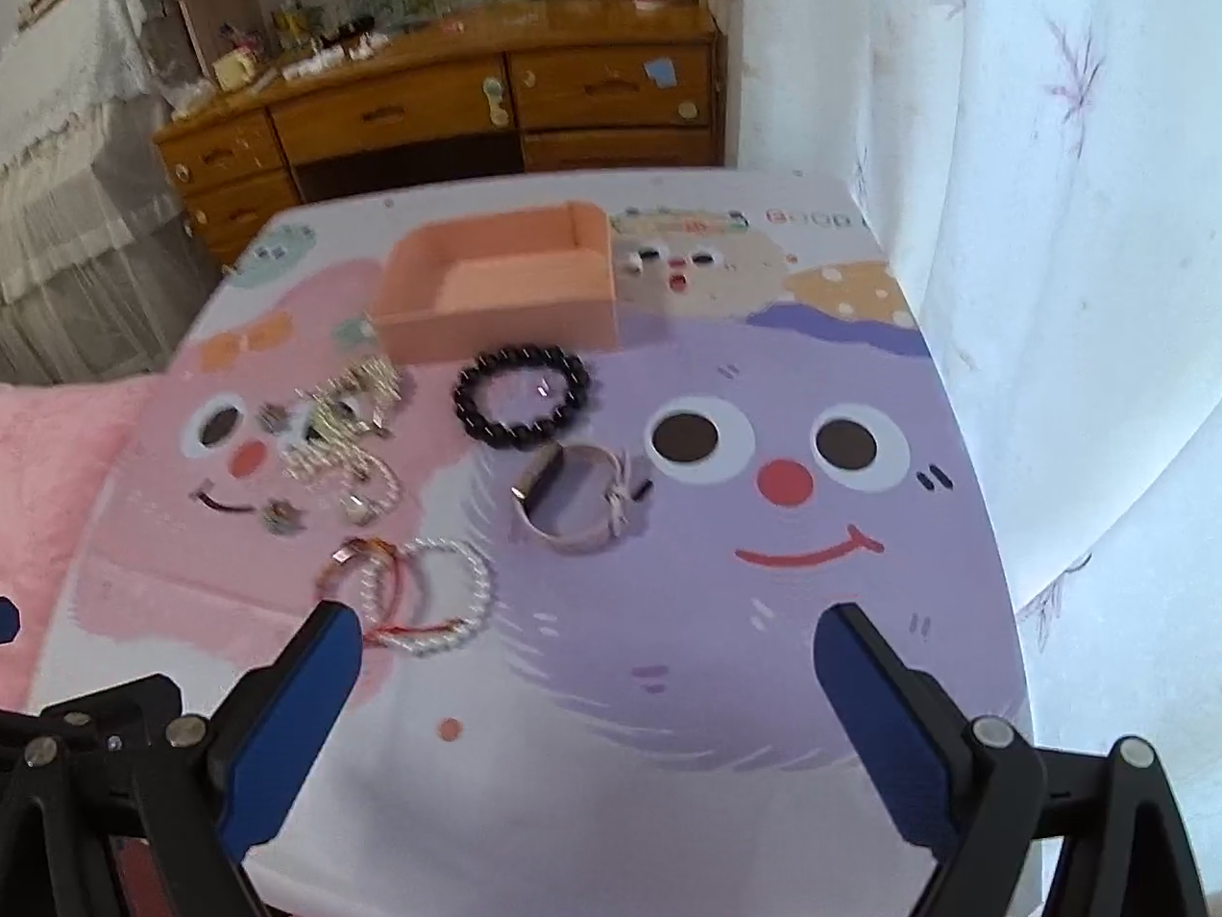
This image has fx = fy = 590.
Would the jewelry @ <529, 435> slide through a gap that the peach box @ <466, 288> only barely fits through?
yes
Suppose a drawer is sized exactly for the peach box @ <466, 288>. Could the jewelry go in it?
yes
